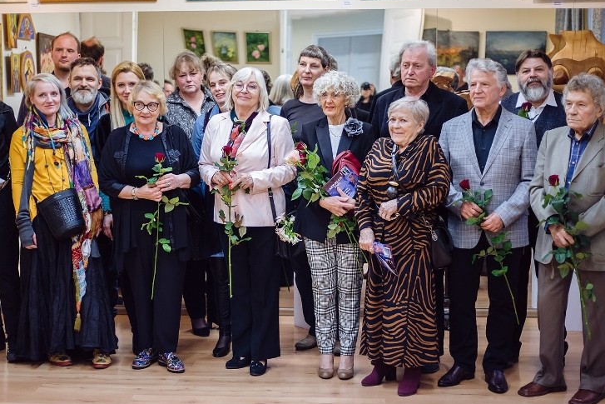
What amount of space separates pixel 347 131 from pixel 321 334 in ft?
3.50

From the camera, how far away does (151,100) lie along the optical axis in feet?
13.8

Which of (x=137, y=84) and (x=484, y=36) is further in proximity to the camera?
(x=484, y=36)

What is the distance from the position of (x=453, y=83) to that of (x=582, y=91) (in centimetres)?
160

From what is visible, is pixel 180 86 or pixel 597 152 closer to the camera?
pixel 597 152

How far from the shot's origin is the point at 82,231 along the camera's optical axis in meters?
4.34

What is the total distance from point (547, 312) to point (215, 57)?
2.68 metres

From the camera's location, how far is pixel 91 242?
4.42 m

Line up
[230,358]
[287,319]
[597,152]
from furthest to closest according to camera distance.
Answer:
[287,319] → [230,358] → [597,152]

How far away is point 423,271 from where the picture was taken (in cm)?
389

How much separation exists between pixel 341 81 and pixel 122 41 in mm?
1921

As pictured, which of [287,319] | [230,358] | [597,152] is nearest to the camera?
[597,152]

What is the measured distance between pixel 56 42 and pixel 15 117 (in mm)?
593

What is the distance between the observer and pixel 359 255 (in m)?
4.07

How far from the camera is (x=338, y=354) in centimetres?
459

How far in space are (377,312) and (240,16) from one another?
2.31m

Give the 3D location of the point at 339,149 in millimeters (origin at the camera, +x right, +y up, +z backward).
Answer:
(187, 268, -4099)

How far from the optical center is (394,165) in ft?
12.6

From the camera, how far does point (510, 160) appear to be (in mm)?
3944

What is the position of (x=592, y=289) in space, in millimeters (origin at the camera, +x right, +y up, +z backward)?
(1363, -411, -3802)

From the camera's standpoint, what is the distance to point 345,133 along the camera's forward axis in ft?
13.4

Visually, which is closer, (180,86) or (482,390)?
(482,390)

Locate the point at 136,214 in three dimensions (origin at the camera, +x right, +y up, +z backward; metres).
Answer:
(-0.88, -0.07, -4.26)
